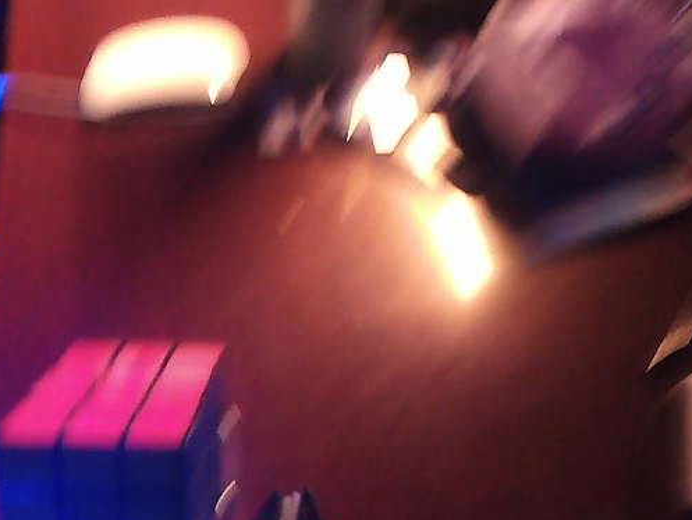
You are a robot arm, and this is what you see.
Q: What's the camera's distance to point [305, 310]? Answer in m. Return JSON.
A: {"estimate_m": 0.383}
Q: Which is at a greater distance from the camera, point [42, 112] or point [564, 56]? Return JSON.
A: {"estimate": "point [42, 112]"}
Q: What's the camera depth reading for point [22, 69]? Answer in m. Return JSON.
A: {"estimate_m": 0.478}
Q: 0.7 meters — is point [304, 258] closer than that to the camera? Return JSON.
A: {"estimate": true}
